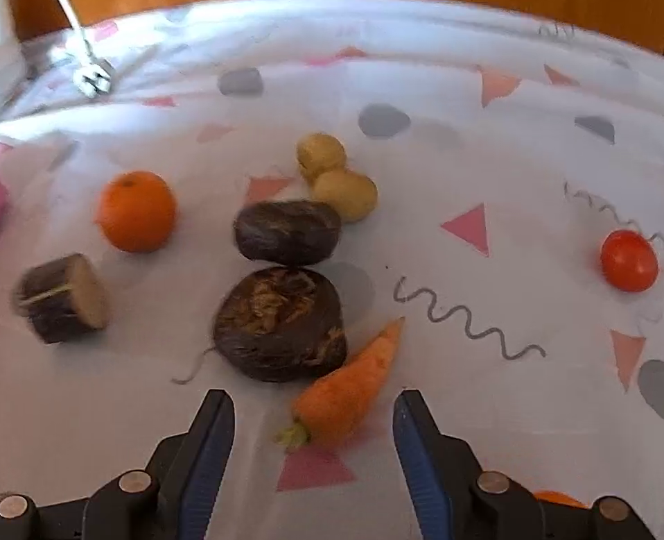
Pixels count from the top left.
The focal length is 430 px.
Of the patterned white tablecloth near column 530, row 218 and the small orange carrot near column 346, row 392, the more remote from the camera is the patterned white tablecloth.
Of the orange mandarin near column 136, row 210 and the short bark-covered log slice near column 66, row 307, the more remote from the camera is the orange mandarin.
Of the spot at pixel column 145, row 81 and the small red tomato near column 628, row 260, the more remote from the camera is the spot at pixel column 145, row 81.
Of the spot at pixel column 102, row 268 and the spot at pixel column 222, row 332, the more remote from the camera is the spot at pixel column 102, row 268.
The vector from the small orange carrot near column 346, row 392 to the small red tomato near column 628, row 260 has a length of 13.9 cm.
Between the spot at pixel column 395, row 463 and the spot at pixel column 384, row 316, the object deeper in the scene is the spot at pixel column 384, row 316.
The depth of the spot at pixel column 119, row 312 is 17.3 cm.
